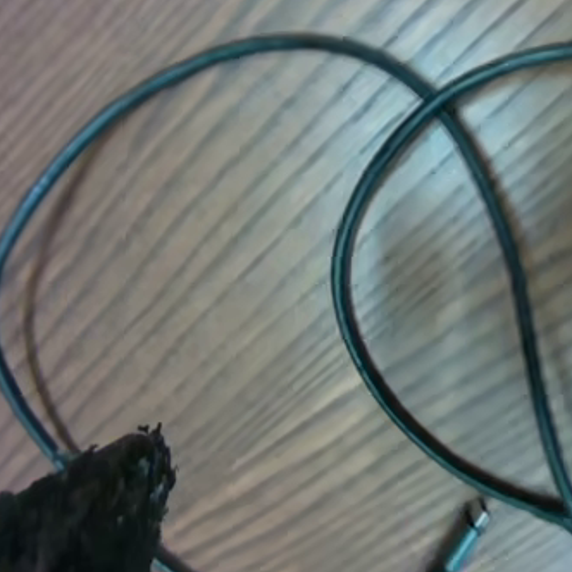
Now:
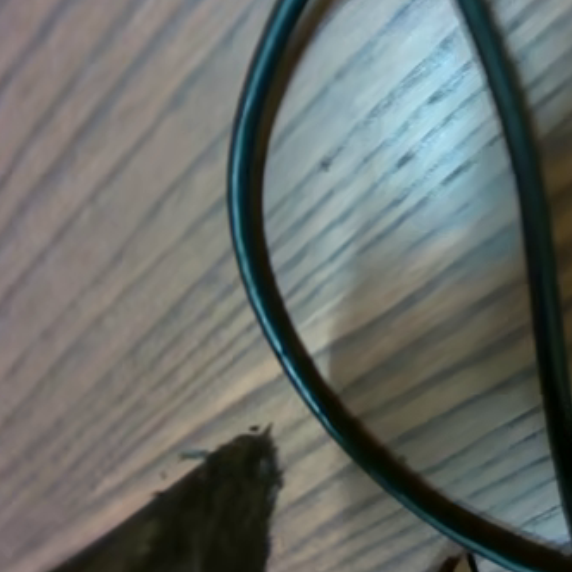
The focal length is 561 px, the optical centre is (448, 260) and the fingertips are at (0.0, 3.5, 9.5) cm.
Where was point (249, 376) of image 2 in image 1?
[339, 385]
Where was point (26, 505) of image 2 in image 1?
[182, 479]
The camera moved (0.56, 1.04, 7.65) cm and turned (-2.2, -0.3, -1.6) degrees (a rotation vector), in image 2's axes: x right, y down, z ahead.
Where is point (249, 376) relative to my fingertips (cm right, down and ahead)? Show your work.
Same point in image 1: (339, 385)
Lens distortion: small
Corrected for the turn = (339, 385) rotated by (2.2, 0.3, 1.6) degrees = (340, 359)
Shift in x = 340 - 249 = 91 px
Pixels from centre = 340 - 448 = -108 px
Depth = (focal length * move right - pixels from centre * move ahead) / shift = (561 * 0.56 - (-108) * 7.65) / 91 = (314.16 - (-826.2)) / 91 = 1140.36 / 91 = 12.5 cm
Right of the camera = (x - centre x) * depth / focal length = (249 - 448) * 12.5 / 561 = -4.4 cm
Down from the camera = (y - centre y) * depth / focal length = (376 - 260) * 12.5 / 561 = 2.6 cm
From the fingertips = (right, down, depth) - fingertips = (-4.4, 2.6, 12.5) - (0.0, 3.5, 9.5) = (-4.4, -0.9, 3.0) cm
Would closing now pinch that exact spot? no
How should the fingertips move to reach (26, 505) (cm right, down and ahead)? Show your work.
Same point in image 1: (182, 479)
Lens distortion: small
Corrected for the turn = (182, 479) rotated by (2.2, 0.3, 1.6) degrees = (184, 447)
Shift in x = 184 - 26 = 158 px
Pixels from centre = 184 - 448 = -264 px
Depth = (focal length * move right - pixels from centre * move ahead) / shift = (561 * 0.56 - (-264) * 7.65) / 158 = (314.16 - (-2019.6)) / 158 = 2333.76 / 158 = 14.8 cm
Right of the camera ≈ -11.3 cm
Down from the camera ≈ 6.5 cm
From the fingertips = (right, down, depth) - fingertips = (-11.3, 6.5, 14.8) - (0.0, 3.5, 9.5) = (-11.3, 3.0, 5.3) cm
Would closing now pinch that exact spot? no
